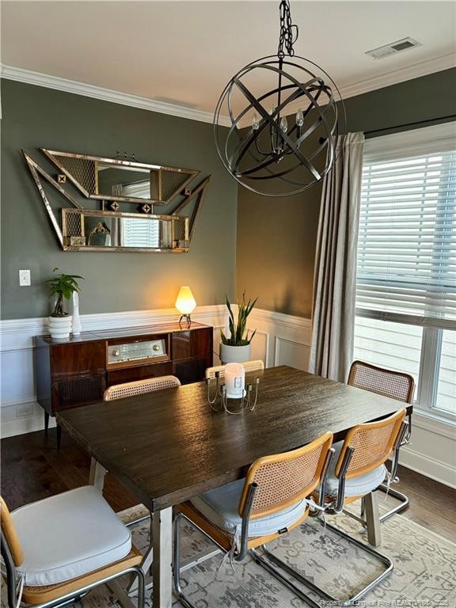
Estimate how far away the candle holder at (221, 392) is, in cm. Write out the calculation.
Edge pixels: (206, 392), (258, 392)
Physical span ≈ 25.4 cm
Span in the image = 258 - 206 = 52 px
Focal length ≈ 450 px
Distance from the camera = focal length · physical span / span in the image = 450 · 25.4 / 52 = 219.8 cm
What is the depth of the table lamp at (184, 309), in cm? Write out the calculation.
Edge pixels: (190, 288), (178, 324)
Physical span ≈ 32.9 cm
Span in the image = √((190 - 178)² + (324 - 288)²) = 38 px
Distance from the camera = focal length · physical span / span in the image = 450 · 32.9 / 38 = 389.6 cm
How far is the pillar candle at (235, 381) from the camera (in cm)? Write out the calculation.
Edge pixels: (234, 362), (234, 399)
Physical span ≈ 17.6 cm
Span in the image = 399 - 362 = 37 px
Distance from the camera = focal length · physical span / span in the image = 450 · 17.6 / 37 = 214.1 cm
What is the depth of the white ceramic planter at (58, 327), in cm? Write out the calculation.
Edge pixels: (60, 316), (60, 340)
Physical span ≈ 17.3 cm
Span in the image = 340 - 316 = 24 px
Distance from the camera = focal length · physical span / span in the image = 450 · 17.3 / 24 = 324.4 cm
